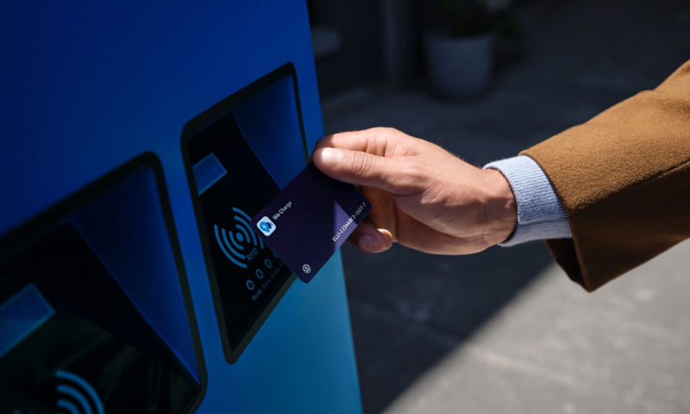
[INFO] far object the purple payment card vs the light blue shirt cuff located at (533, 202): The light blue shirt cuff.
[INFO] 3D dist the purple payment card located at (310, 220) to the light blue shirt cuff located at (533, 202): 0.211 m.
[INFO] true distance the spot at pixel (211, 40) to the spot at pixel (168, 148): 0.063 m.
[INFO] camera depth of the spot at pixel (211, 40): 0.399 m.
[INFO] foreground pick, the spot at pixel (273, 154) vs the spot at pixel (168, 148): The spot at pixel (168, 148).
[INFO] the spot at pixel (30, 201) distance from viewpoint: 0.329 m.
